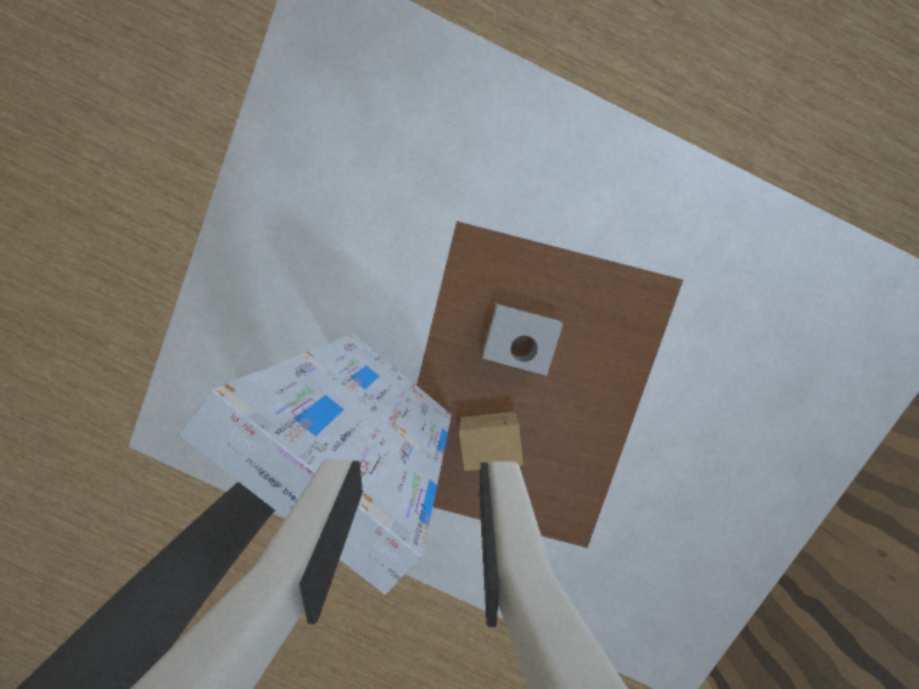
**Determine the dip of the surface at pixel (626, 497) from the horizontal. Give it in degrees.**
0 degrees

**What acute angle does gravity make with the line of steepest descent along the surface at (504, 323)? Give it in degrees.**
90 degrees

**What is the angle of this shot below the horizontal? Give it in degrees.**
80 degrees

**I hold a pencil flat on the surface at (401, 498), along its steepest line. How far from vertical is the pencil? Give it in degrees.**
0 degrees

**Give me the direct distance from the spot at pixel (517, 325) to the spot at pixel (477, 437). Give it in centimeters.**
13.4 centimetres

